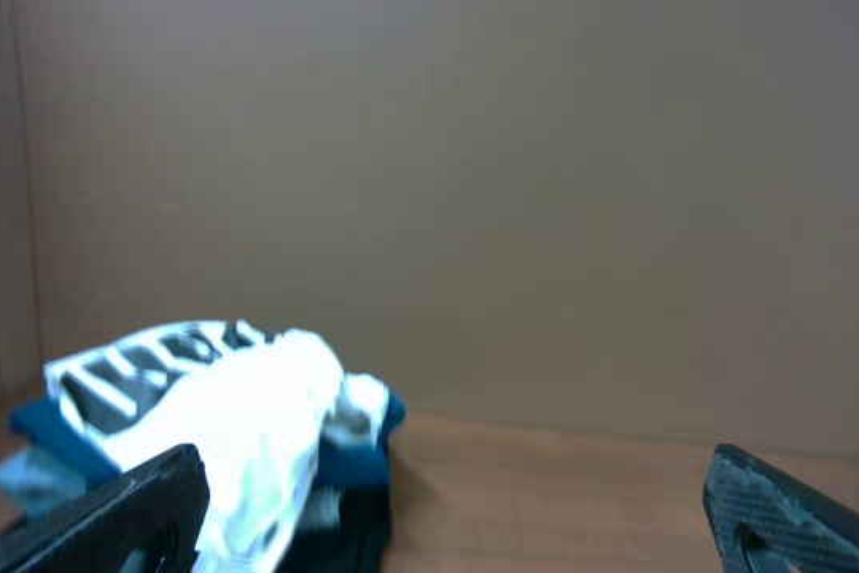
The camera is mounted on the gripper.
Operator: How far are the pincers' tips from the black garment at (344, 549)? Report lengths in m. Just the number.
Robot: 0.341
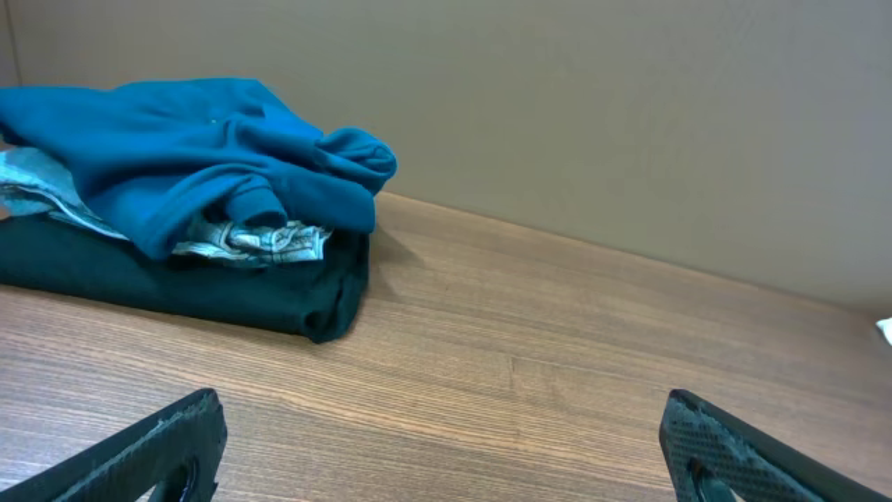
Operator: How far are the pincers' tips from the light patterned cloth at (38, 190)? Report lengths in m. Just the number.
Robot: 0.390
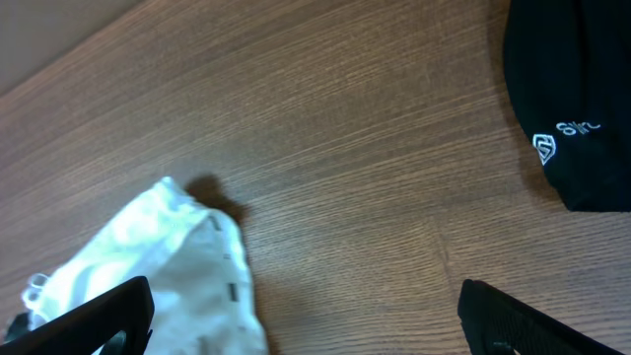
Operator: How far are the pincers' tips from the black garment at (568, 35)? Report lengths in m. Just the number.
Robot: 0.206
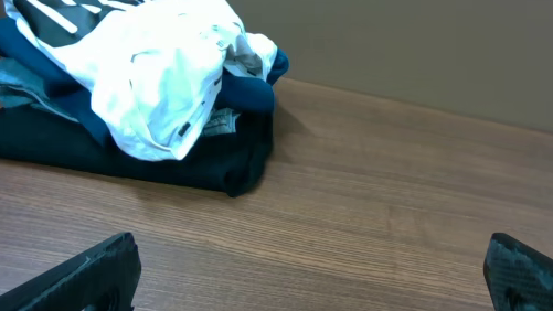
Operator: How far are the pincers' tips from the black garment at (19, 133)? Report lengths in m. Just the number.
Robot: 0.367
